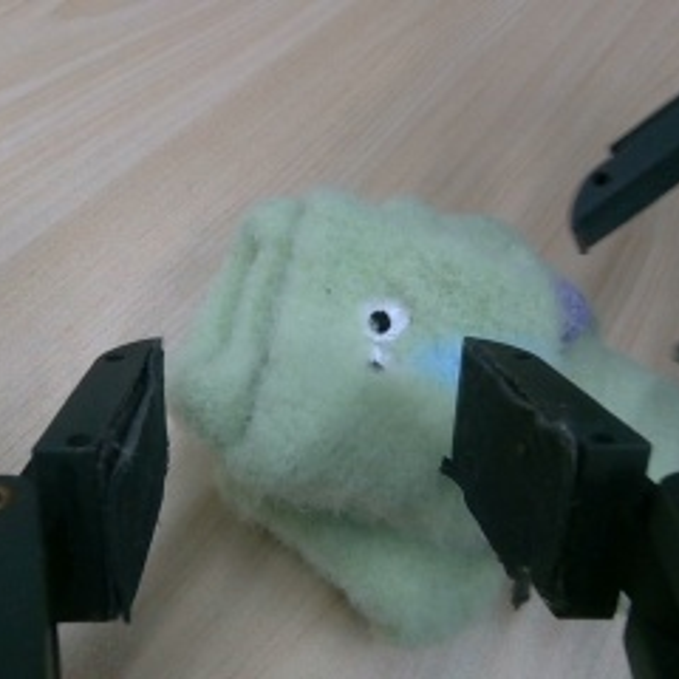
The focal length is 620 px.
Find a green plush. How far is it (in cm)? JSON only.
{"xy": [312, 363], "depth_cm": 10.6}
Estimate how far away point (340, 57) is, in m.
0.229
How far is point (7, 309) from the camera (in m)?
0.158
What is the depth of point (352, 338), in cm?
10.8
